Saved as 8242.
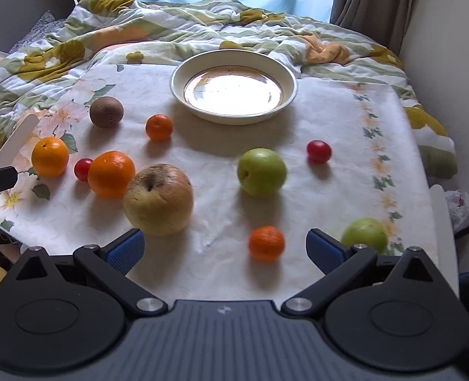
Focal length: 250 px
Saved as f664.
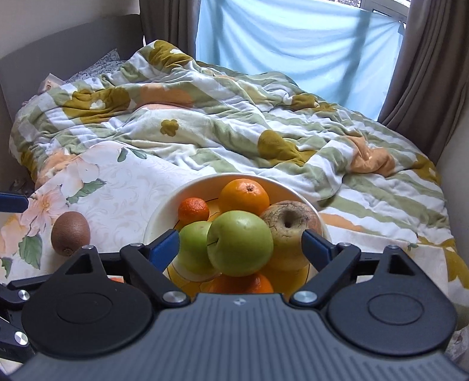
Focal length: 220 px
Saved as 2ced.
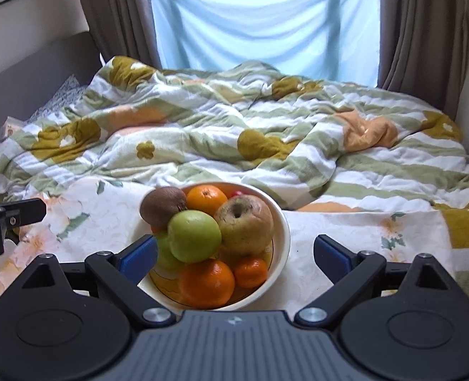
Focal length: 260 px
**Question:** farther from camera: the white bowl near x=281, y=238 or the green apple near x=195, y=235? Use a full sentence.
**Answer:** Seen from the camera, of the white bowl near x=281, y=238 and the green apple near x=195, y=235 the further one is the white bowl.

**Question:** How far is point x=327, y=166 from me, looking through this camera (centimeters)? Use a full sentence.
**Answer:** Looking through the camera, point x=327, y=166 is about 66.9 centimeters away.

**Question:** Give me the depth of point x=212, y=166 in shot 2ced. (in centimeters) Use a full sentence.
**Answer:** Measured from the camera, point x=212, y=166 in shot 2ced is 75.5 centimeters away.

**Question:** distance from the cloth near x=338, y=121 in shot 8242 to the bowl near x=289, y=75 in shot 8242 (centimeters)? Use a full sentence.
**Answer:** The segment joining the cloth near x=338, y=121 in shot 8242 and the bowl near x=289, y=75 in shot 8242 has a length of 10.9 centimeters.

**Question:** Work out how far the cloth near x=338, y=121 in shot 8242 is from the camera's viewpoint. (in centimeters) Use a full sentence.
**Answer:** The camera depth at the cloth near x=338, y=121 in shot 8242 is 36.8 centimeters.

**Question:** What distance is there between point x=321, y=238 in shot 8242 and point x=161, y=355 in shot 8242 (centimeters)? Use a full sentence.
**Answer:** The direct distance between point x=321, y=238 in shot 8242 and point x=161, y=355 in shot 8242 works out to 9.5 centimeters.

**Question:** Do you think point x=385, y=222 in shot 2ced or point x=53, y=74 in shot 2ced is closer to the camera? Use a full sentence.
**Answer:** In the depth comparison of point x=385, y=222 in shot 2ced and point x=53, y=74 in shot 2ced, the closer one is point x=385, y=222 in shot 2ced.

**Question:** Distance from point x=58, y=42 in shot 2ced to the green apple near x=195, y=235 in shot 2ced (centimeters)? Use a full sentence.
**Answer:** The direct distance between the green apple near x=195, y=235 in shot 2ced and point x=58, y=42 in shot 2ced works out to 159.9 centimeters.

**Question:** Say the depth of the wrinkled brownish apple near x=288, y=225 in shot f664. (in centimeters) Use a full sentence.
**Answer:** The wrinkled brownish apple near x=288, y=225 in shot f664 lies at roughly 20.7 centimeters from the camera.

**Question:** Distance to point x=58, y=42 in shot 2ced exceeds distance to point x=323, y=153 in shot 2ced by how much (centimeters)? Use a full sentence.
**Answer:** Relative to point x=323, y=153 in shot 2ced, point x=58, y=42 in shot 2ced is further back by 44.3 centimeters.

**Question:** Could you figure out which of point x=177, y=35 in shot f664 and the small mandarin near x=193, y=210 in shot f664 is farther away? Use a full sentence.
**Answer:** Between point x=177, y=35 in shot f664 and the small mandarin near x=193, y=210 in shot f664, the one lying at greater depth is point x=177, y=35 in shot f664.

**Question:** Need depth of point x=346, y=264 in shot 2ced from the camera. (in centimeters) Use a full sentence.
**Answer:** The depth of point x=346, y=264 in shot 2ced is 10.0 centimeters.

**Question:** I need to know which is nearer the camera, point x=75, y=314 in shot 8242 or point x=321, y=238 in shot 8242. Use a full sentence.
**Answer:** Of point x=75, y=314 in shot 8242 and point x=321, y=238 in shot 8242, the lower depth value goes to point x=75, y=314 in shot 8242.

